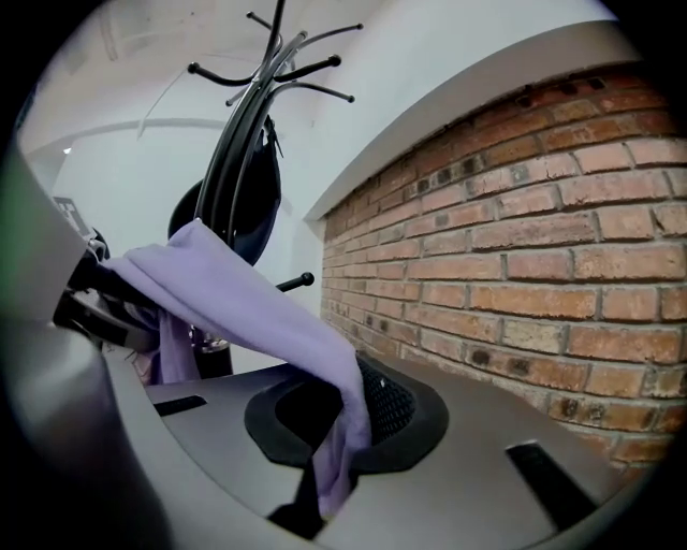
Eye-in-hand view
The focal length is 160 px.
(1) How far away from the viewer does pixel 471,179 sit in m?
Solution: 0.275 m
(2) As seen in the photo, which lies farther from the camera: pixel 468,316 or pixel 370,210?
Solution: Pixel 370,210
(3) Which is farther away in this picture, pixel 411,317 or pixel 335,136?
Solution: Pixel 335,136
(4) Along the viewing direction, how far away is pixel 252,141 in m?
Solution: 0.155 m
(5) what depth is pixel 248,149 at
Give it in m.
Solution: 0.153 m
